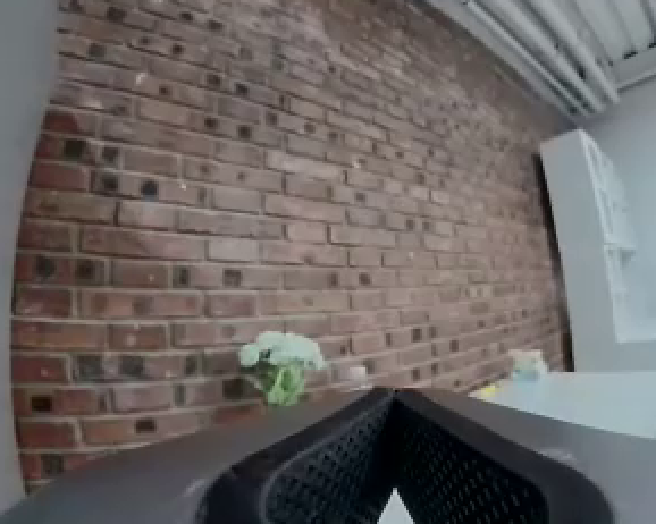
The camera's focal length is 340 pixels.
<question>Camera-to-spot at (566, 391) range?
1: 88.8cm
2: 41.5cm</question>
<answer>1</answer>
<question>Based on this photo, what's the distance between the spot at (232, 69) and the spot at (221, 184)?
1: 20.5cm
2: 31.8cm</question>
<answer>2</answer>
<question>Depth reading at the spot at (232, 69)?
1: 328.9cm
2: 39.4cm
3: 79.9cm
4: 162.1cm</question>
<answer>3</answer>
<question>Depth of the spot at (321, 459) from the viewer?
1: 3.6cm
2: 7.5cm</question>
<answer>2</answer>
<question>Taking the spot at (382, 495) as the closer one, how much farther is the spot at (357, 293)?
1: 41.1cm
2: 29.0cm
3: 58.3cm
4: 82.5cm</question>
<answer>4</answer>
